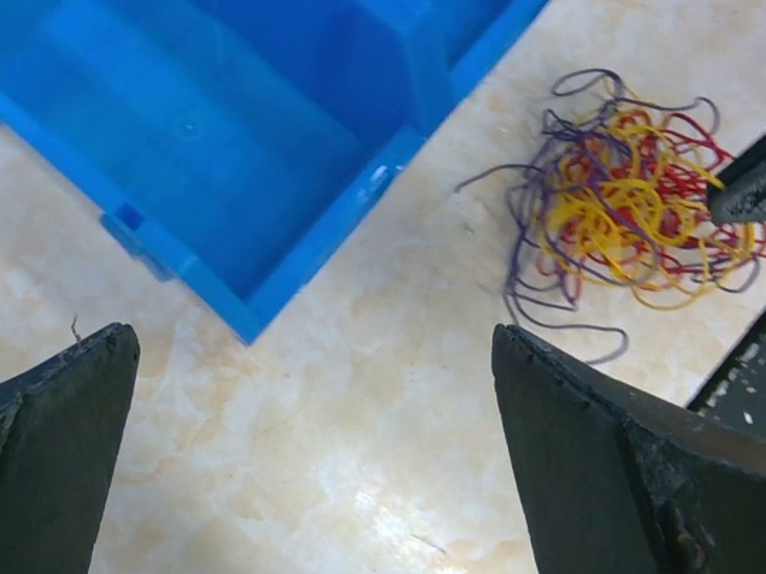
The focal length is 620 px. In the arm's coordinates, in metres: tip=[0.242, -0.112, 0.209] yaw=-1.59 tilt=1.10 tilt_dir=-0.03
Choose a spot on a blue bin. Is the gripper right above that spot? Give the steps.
Blue bin: pixel (229, 64)
Going straight down, the gripper lands at: (301, 378)
Error right in the image ≈ -0.046 m
Error up in the image ≈ 0.186 m
Image right, in the arm's axes = (cos(yaw), sin(yaw)) = (cos(-1.59), sin(-1.59)) = (-0.019, -1.000)
Image up, in the arm's axes = (-sin(yaw), cos(yaw)) = (1.000, -0.019)
Move = error right × image right + error up × image up = -0.046 × (-0.019, -1.000) + 0.186 × (1.000, -0.019) = (0.187, 0.042) m
Goal = tip + move = (0.242, -0.112) + (0.187, 0.042) = (0.429, -0.070) m
Distance to move = √(0.187² + 0.042²) = 0.192 m
Lined up (within 0.02 m)? 0.192 ≥ 0.02, so no
